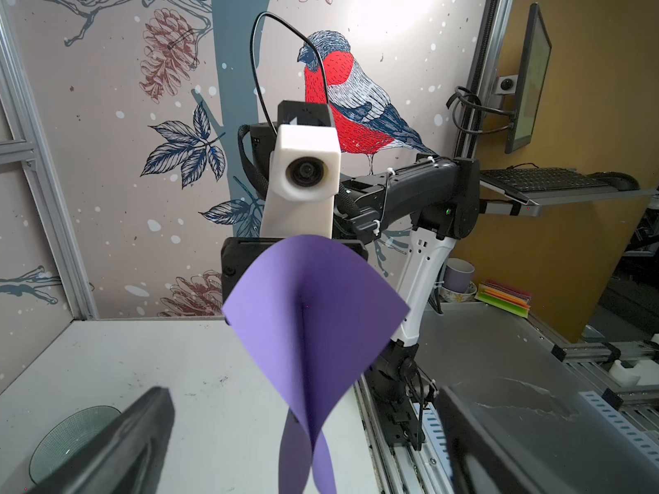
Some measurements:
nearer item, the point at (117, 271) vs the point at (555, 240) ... The point at (117, 271).
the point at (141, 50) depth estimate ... 0.543 m.
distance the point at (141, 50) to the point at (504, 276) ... 1.179 m.
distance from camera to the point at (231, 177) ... 0.679 m.
